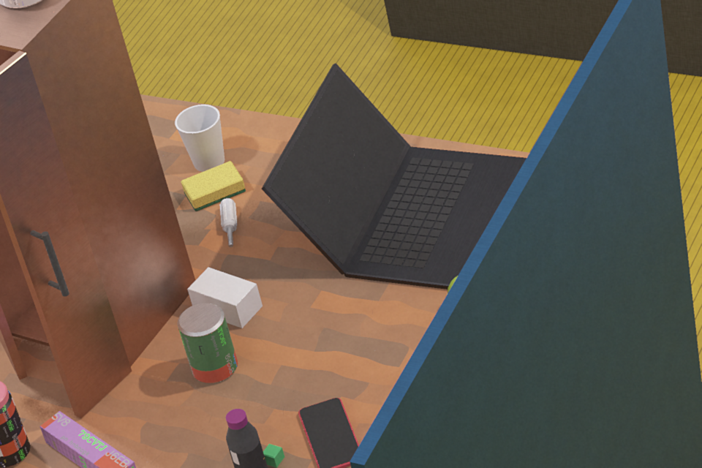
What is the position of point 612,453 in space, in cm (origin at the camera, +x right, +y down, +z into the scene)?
(42.0, 35.3, 368.6)

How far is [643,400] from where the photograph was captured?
12.447ft

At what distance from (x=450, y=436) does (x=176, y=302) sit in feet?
2.660

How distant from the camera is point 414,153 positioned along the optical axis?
390.6 centimetres

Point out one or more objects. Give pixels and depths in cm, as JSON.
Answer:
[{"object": "cube", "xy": [273, 455], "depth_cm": 340.8}, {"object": "screwdriver", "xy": [228, 219], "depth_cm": 384.2}]

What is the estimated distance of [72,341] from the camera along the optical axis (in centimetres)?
349.6

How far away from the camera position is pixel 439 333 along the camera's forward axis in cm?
295.9

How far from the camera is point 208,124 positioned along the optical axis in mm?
3994

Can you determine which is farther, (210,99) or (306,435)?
(210,99)

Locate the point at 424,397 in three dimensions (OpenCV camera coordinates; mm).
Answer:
(94, 210, 2945)

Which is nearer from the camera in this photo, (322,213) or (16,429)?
(16,429)

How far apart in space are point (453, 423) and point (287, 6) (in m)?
2.673

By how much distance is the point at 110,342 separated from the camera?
3.570m

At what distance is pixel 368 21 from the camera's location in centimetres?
547.3

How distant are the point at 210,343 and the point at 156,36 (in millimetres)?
2175

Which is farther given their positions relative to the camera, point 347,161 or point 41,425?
point 347,161

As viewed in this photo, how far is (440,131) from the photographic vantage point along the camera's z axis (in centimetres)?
510.5

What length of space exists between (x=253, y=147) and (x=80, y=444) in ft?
2.484
